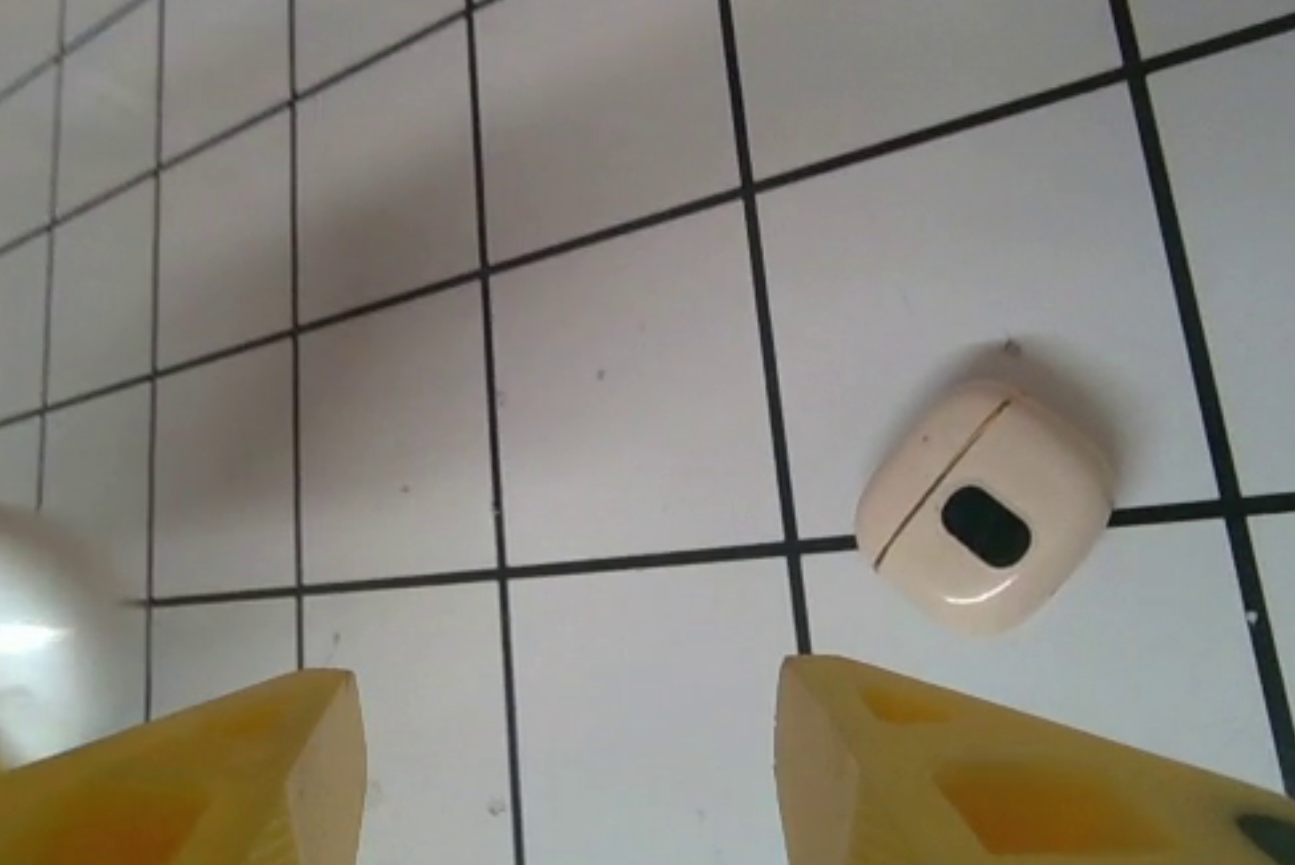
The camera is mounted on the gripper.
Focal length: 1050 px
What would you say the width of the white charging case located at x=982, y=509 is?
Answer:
43 mm
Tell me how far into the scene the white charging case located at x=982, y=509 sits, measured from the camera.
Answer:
225 mm
